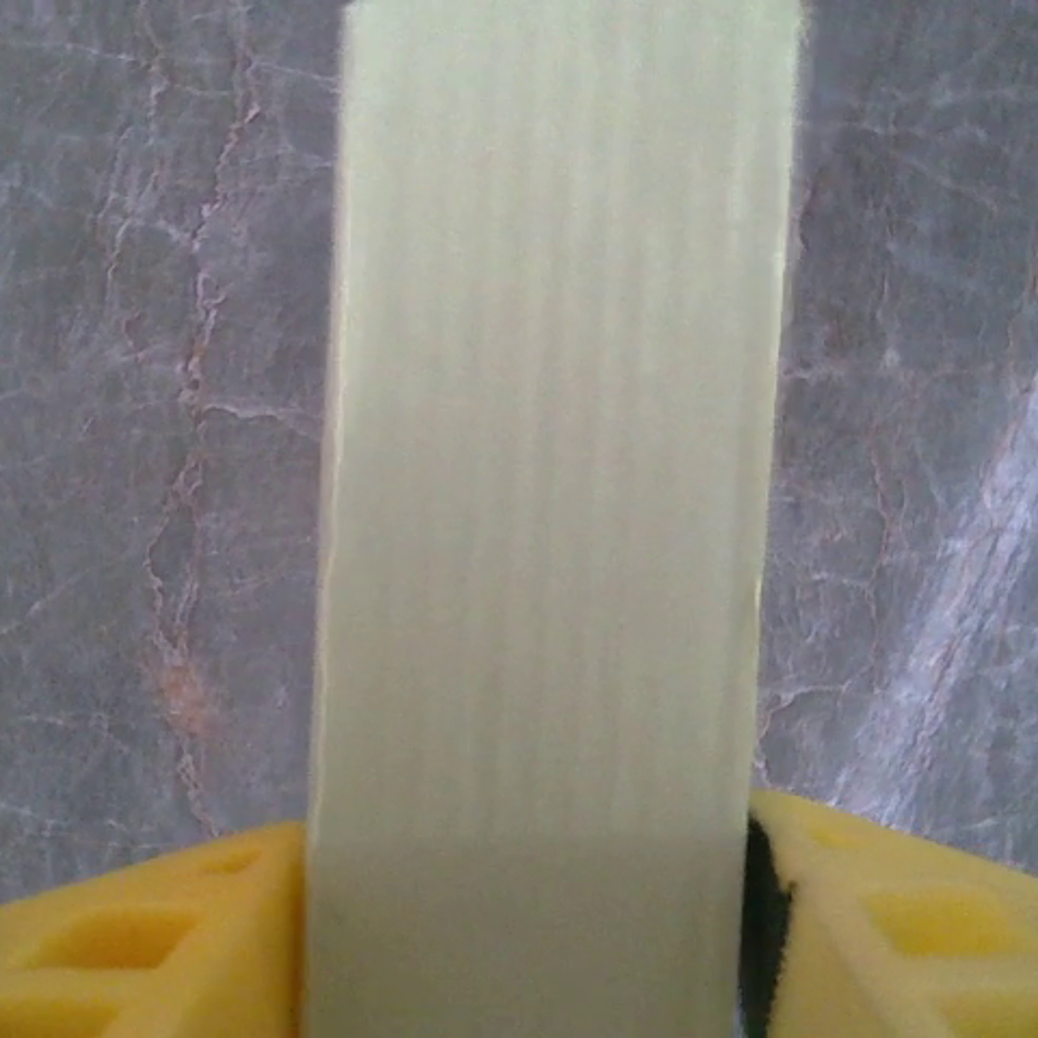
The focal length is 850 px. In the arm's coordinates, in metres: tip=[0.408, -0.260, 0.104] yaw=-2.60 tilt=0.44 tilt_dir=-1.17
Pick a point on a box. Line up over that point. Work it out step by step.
Box: pixel (559, 500)
Going straight down, the gripper lands at: (523, 835)
Gap right in the picture ≈ 0.002 m
Gap up in the picture ≈ 0.037 m
Picture right, in the arm's axes = (cos(yaw), sin(yaw)) = (cos(-2.60), sin(-2.60)) = (-0.857, -0.516)
Picture up, in the arm's axes = (-sin(yaw), cos(yaw)) = (0.516, -0.857)
Move = gap right * picture right + gap up * picture up = 0.002 * (-0.857, -0.516) + 0.037 * (0.516, -0.857) = (0.017, -0.033) m
Goal = tip + move = (0.408, -0.260) + (0.017, -0.033) = (0.425, -0.293) m
Distance to move = sqrt(0.017^2 + (-0.033)^2) = 0.037 m
Lined up already (within 0.02 m)? 0.037 >= 0.02, so no
